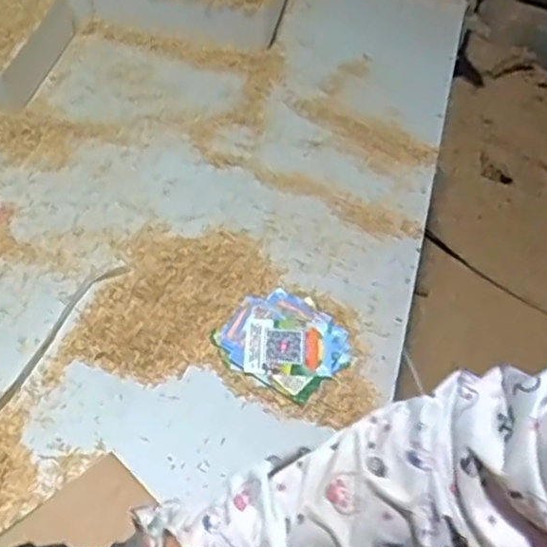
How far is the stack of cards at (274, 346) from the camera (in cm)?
68.4
